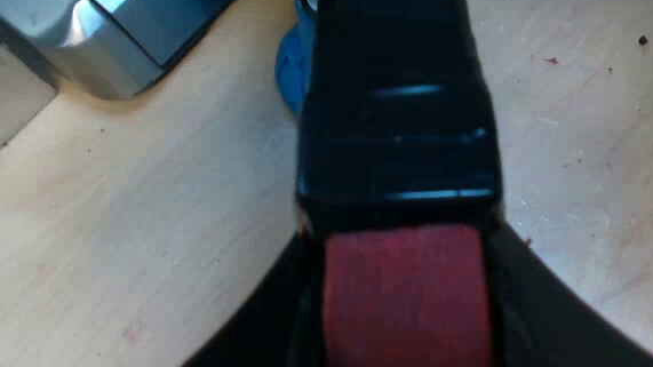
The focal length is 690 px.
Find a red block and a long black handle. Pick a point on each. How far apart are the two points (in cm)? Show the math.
Red block: pixel (403, 321), depth ≈ 8.3 cm
Long black handle: pixel (395, 24), depth ≈ 9.4 cm
Difference in the image plane ≈ 3.7 cm
Depth difference = 9.4 - 8.3 = 1.1 cm
Total distance = √(difference in the image plane² + depth difference²) = √(3.7² + 1.1²) = 3.9 cm
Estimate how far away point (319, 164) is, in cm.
8.6
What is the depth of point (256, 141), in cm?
27.0
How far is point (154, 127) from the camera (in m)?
0.27
